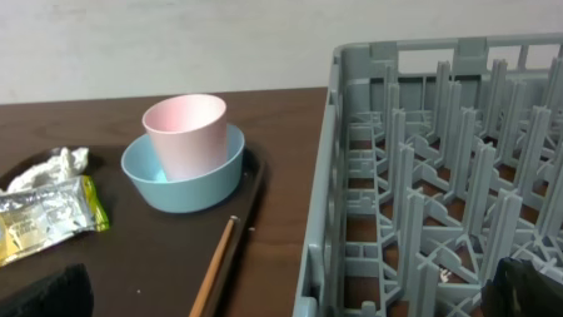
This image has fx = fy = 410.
Camera-to-point at (93,223) range? Reply in plain English. 0.365 meters from the camera.
Estimate the distance between the camera and the point at (504,226). Reply in plain English. Looks like 0.231 meters.
Say the depth of the point at (554,128). Reply in plain English. 0.414 meters, roughly.
